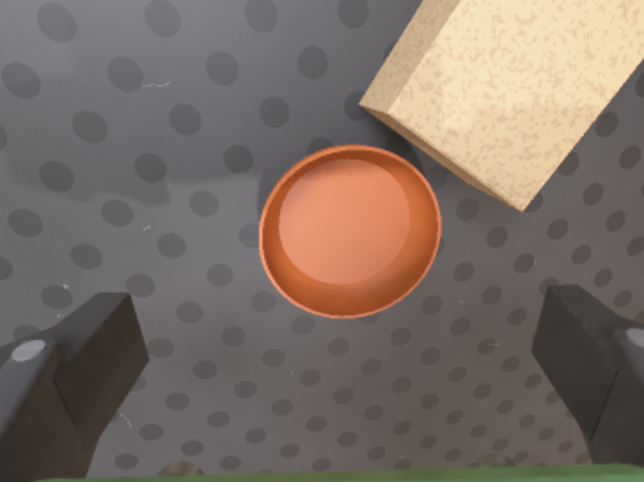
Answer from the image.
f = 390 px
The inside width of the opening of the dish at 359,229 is 0.063 m.
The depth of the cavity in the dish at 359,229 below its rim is 0.015 m.
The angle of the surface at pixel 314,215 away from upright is 90°.
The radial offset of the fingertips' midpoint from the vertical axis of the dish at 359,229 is 0.012 m.
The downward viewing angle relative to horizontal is 67°.
